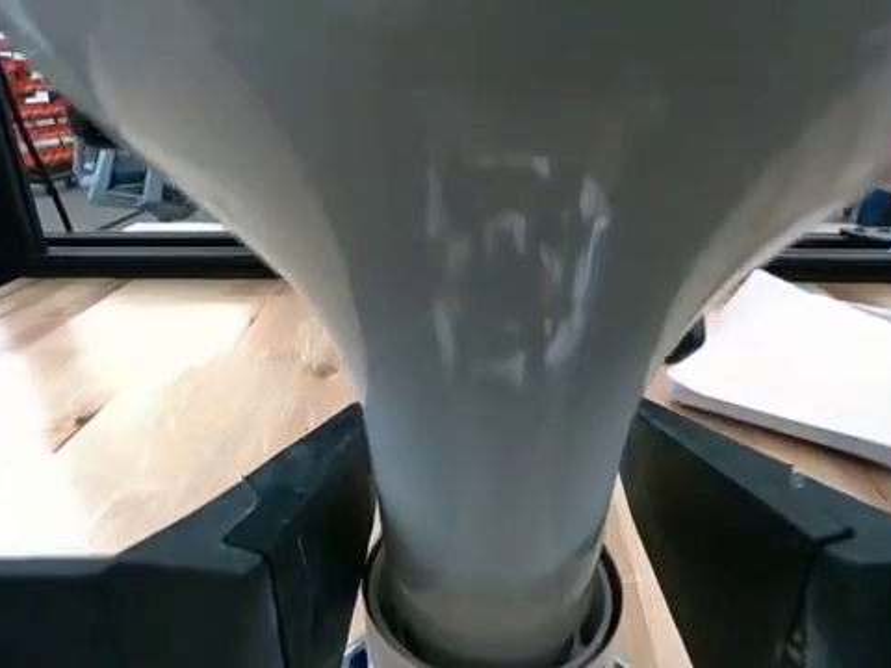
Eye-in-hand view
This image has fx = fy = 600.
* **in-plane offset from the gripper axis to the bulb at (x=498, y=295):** 1 cm to the left, 4 cm up.
